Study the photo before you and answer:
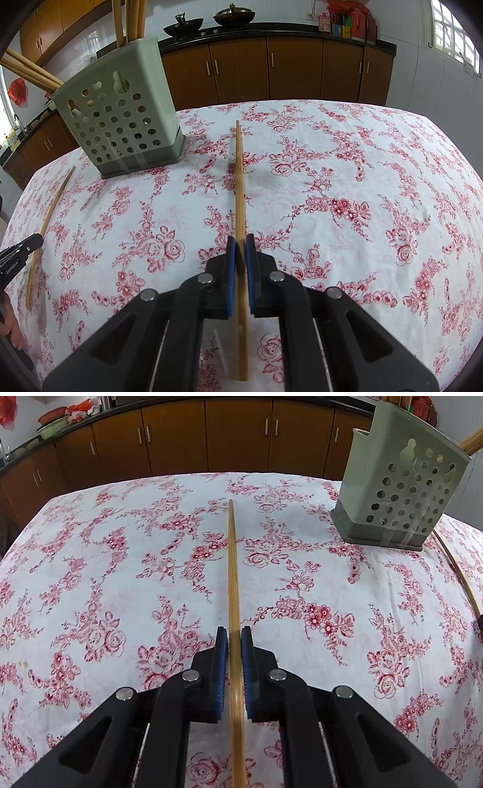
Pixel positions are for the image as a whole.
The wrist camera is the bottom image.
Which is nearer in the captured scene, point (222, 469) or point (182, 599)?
point (182, 599)

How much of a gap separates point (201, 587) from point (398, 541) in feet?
0.703

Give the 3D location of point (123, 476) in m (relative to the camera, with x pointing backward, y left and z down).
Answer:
(-1.142, 0.806, -0.781)

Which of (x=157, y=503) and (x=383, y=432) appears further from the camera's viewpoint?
(x=157, y=503)

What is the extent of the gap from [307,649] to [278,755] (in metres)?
0.069

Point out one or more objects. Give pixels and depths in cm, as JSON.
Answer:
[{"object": "kitchen cabinets", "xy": [238, 438], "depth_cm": 101.6}, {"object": "floral tablecloth", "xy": [95, 580], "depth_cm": 15.5}, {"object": "bamboo chopstick", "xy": [233, 576], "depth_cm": 15.9}]

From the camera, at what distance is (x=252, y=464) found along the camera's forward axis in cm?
116.6

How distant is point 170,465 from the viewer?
1.137m

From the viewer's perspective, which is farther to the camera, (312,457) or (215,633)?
(312,457)

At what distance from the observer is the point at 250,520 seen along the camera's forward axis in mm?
205

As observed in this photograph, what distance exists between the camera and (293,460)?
1.130m

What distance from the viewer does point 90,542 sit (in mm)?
184

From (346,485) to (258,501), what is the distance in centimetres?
9.9

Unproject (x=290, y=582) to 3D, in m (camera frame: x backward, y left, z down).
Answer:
(-0.161, -0.037, -0.007)

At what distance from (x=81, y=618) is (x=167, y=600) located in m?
0.075

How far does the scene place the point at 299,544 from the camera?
0.616 ft

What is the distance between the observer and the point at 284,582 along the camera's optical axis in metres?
0.160

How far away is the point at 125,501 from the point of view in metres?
0.226
